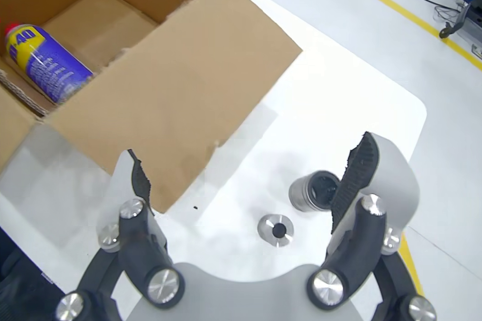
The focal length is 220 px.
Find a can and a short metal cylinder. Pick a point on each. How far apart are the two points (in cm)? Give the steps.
Can: pixel (45, 62), depth ≈ 26.9 cm
Short metal cylinder: pixel (309, 190), depth ≈ 26.6 cm
Gap in the image plane ≈ 37.6 cm
Depth gap = 26.9 − 26.6 = 0.3 cm
Total distance = √(gap in the image plane² + depth gap²) = √(37.6² + 0.3²) = 37.6 cm
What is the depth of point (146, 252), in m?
0.070
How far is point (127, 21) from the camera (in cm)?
38.1
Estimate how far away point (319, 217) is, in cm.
32.5
